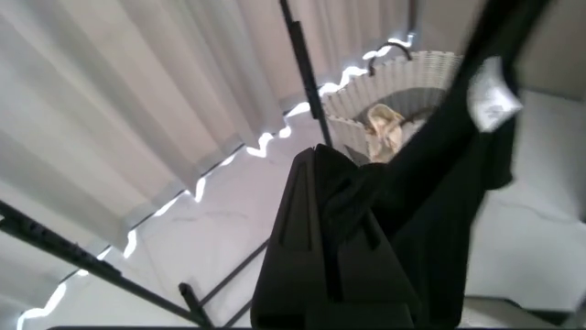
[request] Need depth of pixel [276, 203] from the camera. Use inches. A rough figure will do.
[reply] Depth: 52in.
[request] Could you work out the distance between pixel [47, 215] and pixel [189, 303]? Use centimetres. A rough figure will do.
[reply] Approximately 65cm.
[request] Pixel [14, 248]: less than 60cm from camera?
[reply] No.
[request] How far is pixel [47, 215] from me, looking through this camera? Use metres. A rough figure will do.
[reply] It's 1.13m away.
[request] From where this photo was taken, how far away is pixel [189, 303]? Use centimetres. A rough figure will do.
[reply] That's 109cm.
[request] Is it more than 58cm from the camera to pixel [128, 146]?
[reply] Yes.
